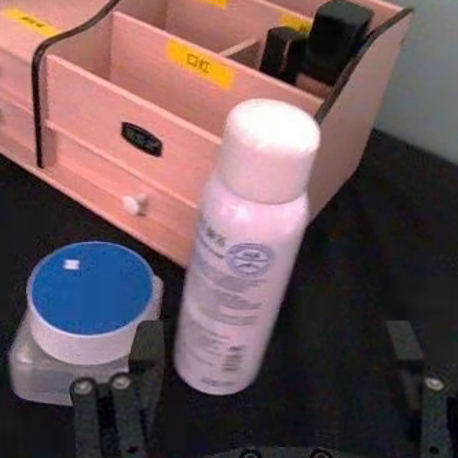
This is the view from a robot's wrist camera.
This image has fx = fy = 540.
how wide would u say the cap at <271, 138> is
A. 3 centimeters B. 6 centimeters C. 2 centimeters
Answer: A.
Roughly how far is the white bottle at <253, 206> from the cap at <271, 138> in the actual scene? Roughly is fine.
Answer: 3 centimeters
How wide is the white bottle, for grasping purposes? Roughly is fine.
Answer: 4 centimeters
